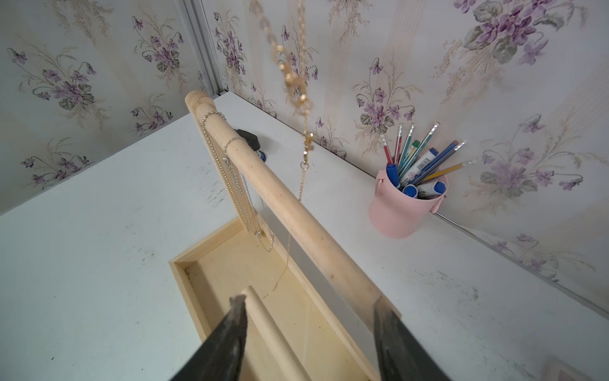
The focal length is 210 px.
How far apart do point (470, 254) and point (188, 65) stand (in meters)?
0.81

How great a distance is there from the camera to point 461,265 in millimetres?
370

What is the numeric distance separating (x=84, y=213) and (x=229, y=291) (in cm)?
33.6

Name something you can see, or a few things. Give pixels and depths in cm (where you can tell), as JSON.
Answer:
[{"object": "necklace", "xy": [304, 144]}, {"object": "round top bar", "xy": [297, 214], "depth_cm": 13.5}]

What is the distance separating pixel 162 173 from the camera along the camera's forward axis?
1.561ft

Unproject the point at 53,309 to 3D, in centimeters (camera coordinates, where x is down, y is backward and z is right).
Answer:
(16.8, -32.1, -38.0)

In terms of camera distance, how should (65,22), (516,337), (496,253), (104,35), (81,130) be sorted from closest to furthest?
(516,337) → (496,253) → (65,22) → (104,35) → (81,130)

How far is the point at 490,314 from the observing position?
1.075 feet

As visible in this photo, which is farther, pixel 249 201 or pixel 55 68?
pixel 55 68

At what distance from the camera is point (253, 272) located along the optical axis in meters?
0.35

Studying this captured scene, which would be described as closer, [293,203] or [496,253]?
[293,203]

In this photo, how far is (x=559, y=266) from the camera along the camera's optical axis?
14.31 inches

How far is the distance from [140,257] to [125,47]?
459 millimetres

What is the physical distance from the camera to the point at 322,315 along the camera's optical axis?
32.0cm

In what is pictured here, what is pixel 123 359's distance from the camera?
289 millimetres

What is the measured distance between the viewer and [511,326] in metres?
0.32

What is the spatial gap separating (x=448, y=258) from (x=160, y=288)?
48.6 centimetres

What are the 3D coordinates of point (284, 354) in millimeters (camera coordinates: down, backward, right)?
(127, -176, -18)
